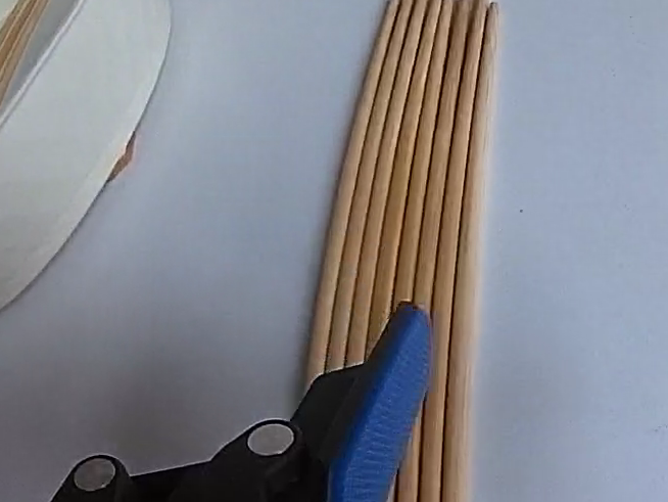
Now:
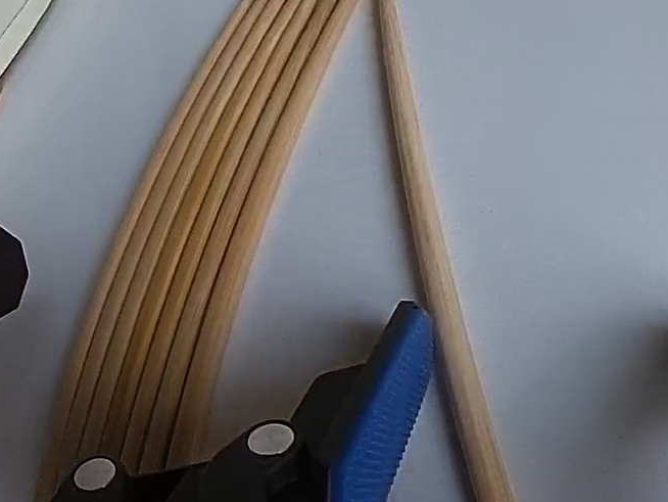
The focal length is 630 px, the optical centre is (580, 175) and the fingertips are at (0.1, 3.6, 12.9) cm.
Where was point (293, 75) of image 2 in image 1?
[433, 110]
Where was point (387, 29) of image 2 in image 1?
[487, 61]
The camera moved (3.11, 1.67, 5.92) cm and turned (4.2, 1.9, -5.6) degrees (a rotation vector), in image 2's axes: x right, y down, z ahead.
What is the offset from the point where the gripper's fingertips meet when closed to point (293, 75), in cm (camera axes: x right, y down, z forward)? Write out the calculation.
Match in image 1: (433, 110)
Lens distortion: too large to triangulate
Estimated depth ≈ 17.3 cm
Right of the camera ≈ -8.6 cm
Down from the camera ≈ -3.0 cm
From the fingertips = (right, down, depth) − fingertips = (-8.6, -3.0, 17.3) − (0.1, 3.6, 12.9) = (-8.7, -6.6, 4.4) cm
Between the fingers? no
